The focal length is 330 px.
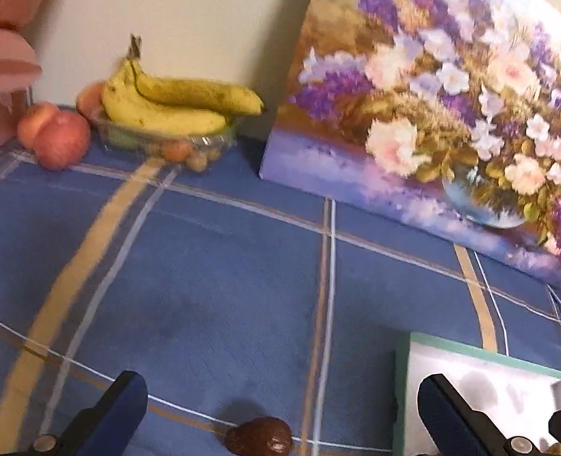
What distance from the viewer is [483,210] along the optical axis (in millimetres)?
401

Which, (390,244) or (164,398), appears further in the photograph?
(390,244)

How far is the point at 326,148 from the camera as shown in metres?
0.39

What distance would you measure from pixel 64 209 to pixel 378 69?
1.247 ft

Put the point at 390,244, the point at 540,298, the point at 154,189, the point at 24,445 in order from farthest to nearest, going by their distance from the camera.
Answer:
1. the point at 540,298
2. the point at 390,244
3. the point at 154,189
4. the point at 24,445

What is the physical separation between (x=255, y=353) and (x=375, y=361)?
0.355 ft

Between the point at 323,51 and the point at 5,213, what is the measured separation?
0.40 m

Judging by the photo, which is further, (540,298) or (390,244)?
(540,298)

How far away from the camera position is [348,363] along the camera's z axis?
10.16 inches

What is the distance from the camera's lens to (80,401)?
17.8 centimetres

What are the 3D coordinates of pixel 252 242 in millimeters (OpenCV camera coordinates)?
(-28, 14, 328)

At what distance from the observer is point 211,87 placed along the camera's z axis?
0.37 m

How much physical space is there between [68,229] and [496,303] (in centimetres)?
51.9

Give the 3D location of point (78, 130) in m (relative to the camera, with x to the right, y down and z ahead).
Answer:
(-0.245, -0.130, 0.335)

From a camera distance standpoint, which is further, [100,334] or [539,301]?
[539,301]

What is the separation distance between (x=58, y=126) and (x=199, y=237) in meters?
0.24

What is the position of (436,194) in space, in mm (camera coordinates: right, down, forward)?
(207, -50, 401)

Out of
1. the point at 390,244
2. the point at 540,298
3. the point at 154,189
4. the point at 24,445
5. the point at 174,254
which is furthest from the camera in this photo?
the point at 540,298

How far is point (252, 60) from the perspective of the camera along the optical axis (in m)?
0.41

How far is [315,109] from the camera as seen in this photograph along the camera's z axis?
14.39 inches

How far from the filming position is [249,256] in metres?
0.31

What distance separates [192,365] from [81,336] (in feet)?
0.31

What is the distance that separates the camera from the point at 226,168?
1.350 ft
